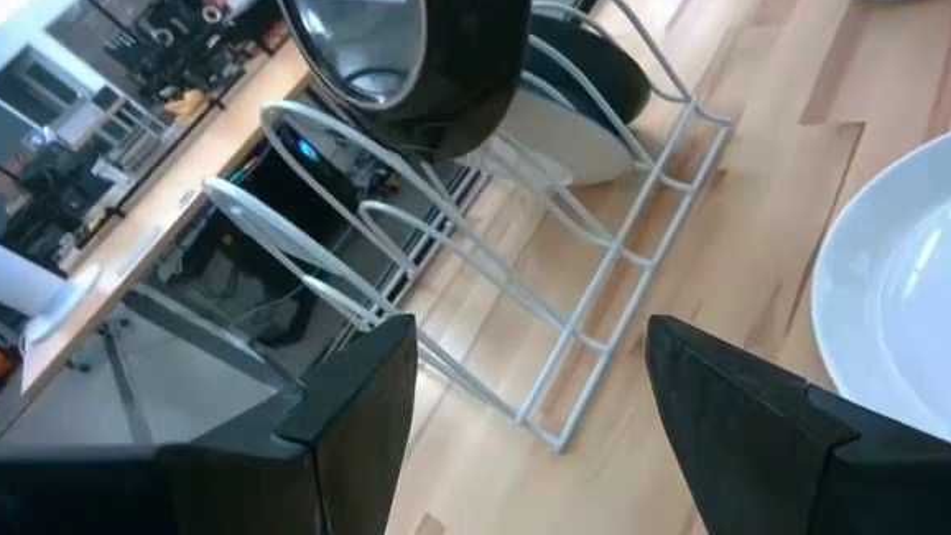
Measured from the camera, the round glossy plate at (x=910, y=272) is 27.9 cm away.
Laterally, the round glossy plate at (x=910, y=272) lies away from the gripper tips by 21.5 cm to the right.
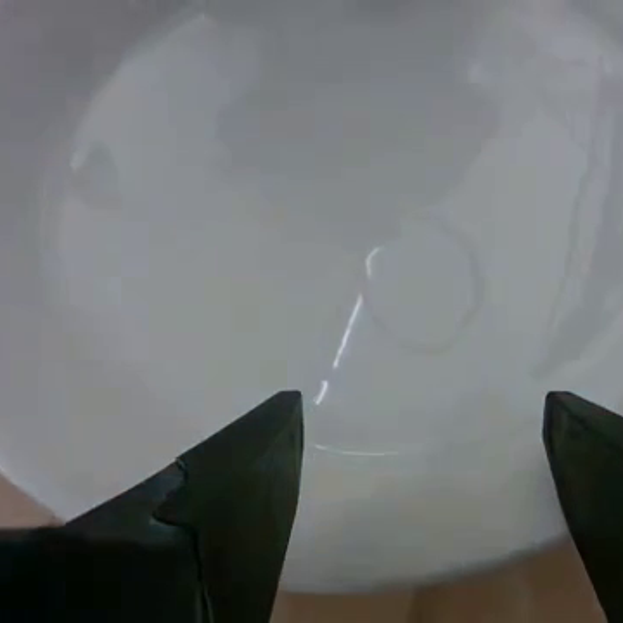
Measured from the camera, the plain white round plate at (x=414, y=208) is 14.8 cm away.
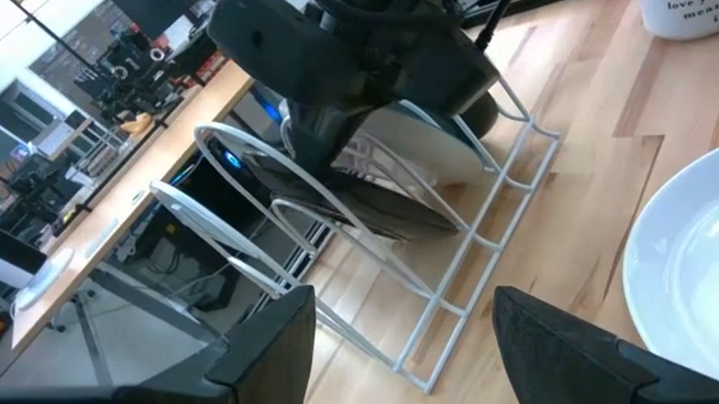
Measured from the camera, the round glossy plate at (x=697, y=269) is 27.3 cm away.
